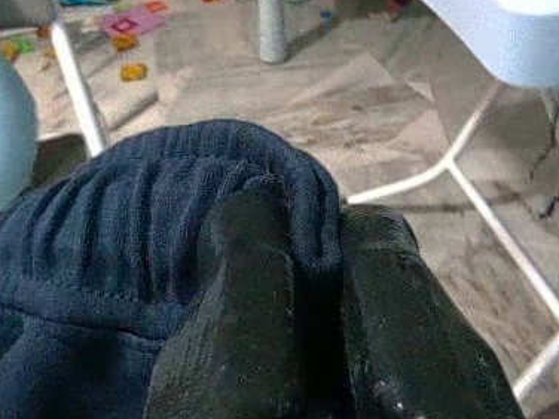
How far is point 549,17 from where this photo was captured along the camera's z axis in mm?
292

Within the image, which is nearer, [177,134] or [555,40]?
[177,134]

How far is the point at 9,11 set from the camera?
70.9 centimetres

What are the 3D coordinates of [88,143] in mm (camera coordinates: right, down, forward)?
(-248, -85, 767)

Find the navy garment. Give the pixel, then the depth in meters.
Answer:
(83, 329), 0.115 meters

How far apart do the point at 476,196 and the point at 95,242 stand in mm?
975

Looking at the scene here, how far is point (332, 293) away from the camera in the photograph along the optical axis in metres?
0.08

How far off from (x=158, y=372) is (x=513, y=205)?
1225 mm

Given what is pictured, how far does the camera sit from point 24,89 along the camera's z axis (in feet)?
2.29

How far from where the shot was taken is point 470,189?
3.385 feet

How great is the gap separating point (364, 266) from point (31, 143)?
71.0 cm

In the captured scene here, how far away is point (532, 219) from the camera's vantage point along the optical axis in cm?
116.2

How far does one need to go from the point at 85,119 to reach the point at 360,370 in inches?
29.89

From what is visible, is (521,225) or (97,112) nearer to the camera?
(97,112)

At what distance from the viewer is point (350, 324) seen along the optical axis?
0.07 m

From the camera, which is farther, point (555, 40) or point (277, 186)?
point (555, 40)

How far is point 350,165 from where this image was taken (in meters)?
1.33

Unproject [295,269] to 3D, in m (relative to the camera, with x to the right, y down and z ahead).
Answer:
(0.002, 0.008, 0.076)
